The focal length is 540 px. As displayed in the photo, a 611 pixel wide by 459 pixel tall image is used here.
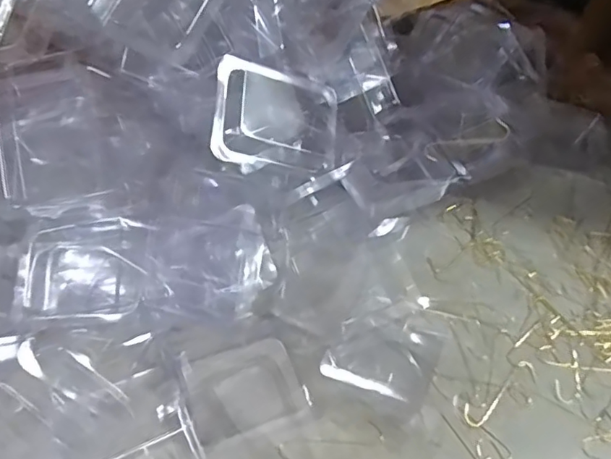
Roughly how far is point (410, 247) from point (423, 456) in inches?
6.38

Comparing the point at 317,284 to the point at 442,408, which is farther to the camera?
the point at 317,284

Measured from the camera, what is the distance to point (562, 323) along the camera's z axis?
38.7 cm

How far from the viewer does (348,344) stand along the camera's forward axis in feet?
1.201

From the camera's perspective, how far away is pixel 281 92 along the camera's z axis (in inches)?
15.26

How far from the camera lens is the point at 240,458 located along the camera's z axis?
0.315 m

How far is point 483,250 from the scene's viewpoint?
43.1 cm

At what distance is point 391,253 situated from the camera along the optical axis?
0.424 m

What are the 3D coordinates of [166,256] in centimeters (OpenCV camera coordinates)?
(-10.0, 2.0, 38.4)

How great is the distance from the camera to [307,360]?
358 mm

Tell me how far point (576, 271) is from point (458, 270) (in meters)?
0.089

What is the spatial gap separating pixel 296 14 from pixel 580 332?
1.063 ft

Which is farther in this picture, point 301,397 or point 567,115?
point 567,115

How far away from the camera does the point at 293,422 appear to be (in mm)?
330

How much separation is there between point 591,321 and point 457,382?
0.383 ft

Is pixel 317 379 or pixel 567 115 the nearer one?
pixel 317 379

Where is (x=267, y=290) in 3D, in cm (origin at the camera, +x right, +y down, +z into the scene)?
(-2.7, 4.4, 38.9)

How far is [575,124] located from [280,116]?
309 mm

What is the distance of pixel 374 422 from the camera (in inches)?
13.13

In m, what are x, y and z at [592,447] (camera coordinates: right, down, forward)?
(0.171, 0.130, 0.329)

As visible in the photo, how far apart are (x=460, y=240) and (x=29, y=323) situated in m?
0.326

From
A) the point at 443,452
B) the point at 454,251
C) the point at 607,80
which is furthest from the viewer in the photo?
the point at 607,80

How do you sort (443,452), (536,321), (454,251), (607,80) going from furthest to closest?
(607,80)
(454,251)
(536,321)
(443,452)
